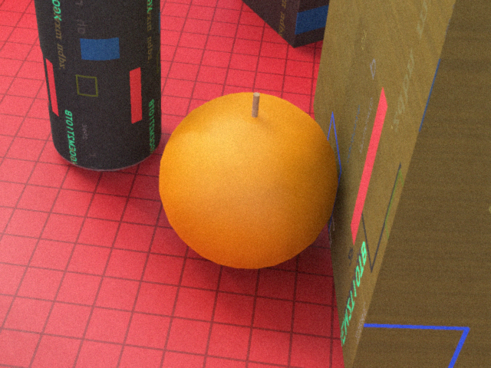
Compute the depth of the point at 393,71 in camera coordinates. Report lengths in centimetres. The image puts the point at 393,71 at a depth of 24.0cm.
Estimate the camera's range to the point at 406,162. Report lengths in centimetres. From the lens, the point at 406,162 is about 22.0cm away.
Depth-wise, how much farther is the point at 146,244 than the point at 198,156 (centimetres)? The front-to-back separation from the point at 198,156 back to the point at 146,244 is 4.5cm.
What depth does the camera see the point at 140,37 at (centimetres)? From the viewpoint of this photo, the point at 140,37 is 32.6cm away.
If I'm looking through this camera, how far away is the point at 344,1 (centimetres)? The camera is separated from the point at 344,1 by 33.4cm.
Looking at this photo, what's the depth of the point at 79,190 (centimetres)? The depth of the point at 79,190 is 36.1cm.
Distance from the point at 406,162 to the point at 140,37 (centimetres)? The straight-line distance between the point at 140,37 and the point at 406,162 is 14.9cm.
